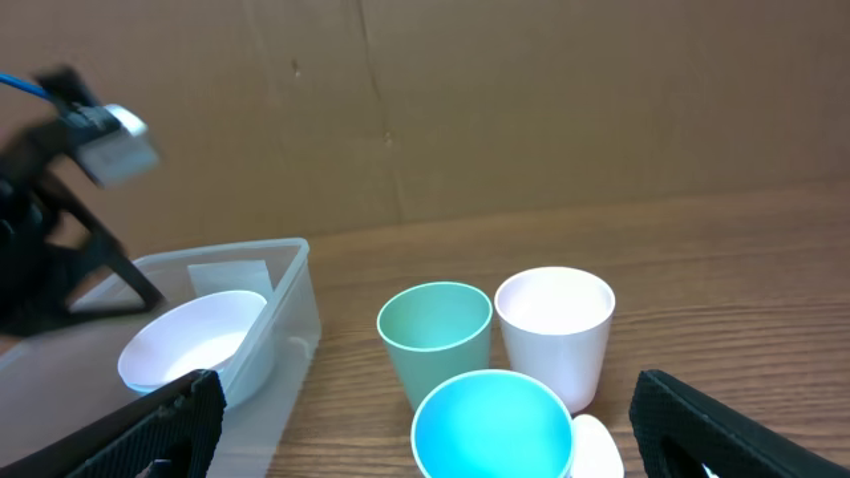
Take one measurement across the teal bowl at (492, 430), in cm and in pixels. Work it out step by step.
Actual size ≈ 7.6 cm
Edge pixels: (413, 423), (571, 423)
Apparent size = 571 − 413 = 158 px
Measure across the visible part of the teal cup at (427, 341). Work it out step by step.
Actual size ≈ 7.5 cm
Edge pixels: (391, 358), (492, 313)
Apparent size = √((492 − 391)² + (358 − 313)²) = 111 px
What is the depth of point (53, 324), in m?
0.236
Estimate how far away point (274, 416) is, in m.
0.310
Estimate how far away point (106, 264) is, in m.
0.244
